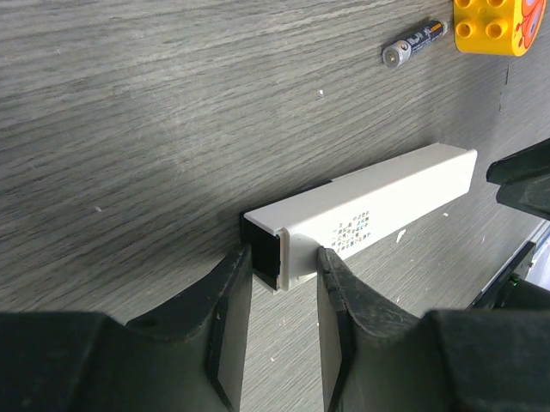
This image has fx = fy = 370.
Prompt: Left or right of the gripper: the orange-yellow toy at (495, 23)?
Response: Should be right.

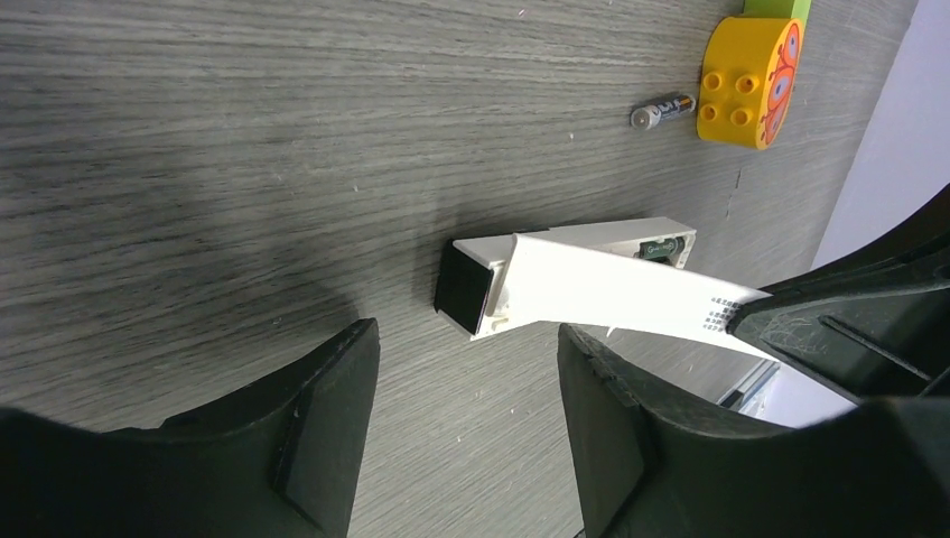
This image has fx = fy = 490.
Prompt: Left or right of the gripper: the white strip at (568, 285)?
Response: Should be right.

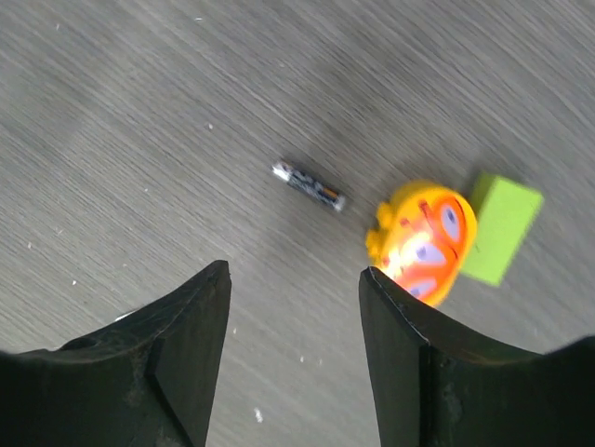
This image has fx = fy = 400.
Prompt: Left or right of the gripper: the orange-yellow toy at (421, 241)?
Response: Should be right.

